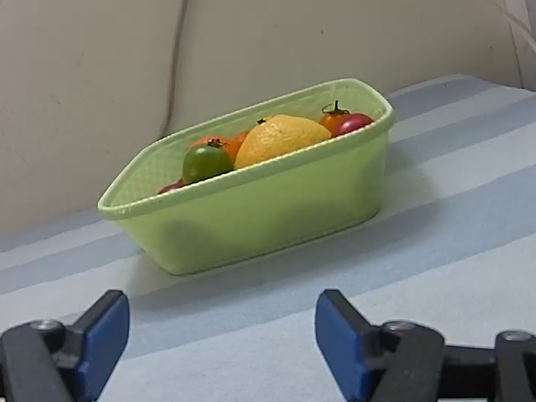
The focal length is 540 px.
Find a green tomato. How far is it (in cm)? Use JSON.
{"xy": [211, 152], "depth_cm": 31.4}
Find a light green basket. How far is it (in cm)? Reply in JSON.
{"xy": [322, 188], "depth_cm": 27.4}
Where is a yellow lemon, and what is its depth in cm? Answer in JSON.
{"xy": [274, 137], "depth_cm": 29.1}
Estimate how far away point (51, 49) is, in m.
0.526
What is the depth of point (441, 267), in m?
0.220
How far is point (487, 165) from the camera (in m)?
0.291
